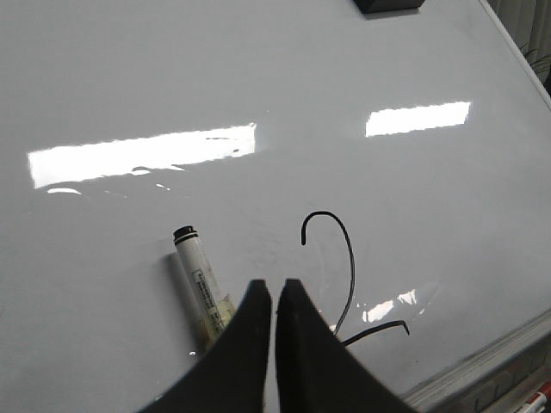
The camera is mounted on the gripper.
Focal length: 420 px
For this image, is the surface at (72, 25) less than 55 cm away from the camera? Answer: Yes
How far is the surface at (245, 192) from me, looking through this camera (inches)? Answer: 12.5 in
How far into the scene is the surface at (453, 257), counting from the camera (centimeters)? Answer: 38.8 cm
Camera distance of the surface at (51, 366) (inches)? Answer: 8.7 in
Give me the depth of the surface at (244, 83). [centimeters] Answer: 36.4 cm
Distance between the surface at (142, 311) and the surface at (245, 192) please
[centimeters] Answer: 11.1 cm
